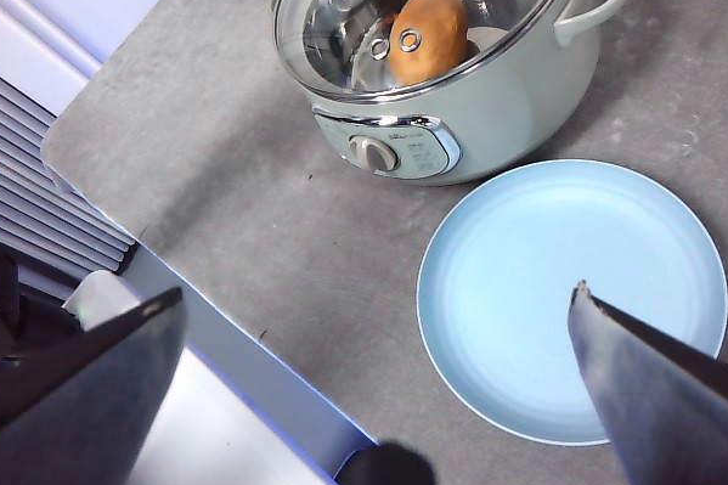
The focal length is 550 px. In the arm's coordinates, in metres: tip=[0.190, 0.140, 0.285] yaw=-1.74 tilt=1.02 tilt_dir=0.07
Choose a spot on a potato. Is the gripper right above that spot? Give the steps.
Potato: at (428, 32)
Going straight down, the gripper lands at: (533, 473)
Offset right in the image: about -0.022 m
Offset up in the image: about 0.294 m
Image right, in the arm's axes = (cos(yaw), sin(yaw)) = (cos(-1.74), sin(-1.74)) = (-0.168, -0.986)
Image up, in the arm's axes = (-sin(yaw), cos(yaw)) = (0.986, -0.168)
Move = offset right * image right + offset up * image up = -0.022 * (-0.168, -0.986) + 0.294 * (0.986, -0.168) = (0.294, -0.028) m
Target = tip + move = (0.190, 0.140) + (0.294, -0.028) = (0.484, 0.112) m
Distance to move = sqrt(0.294^2 + (-0.028)^2) = 0.295 m
Lined up (within 0.02 m)? 0.295 >= 0.02, so no
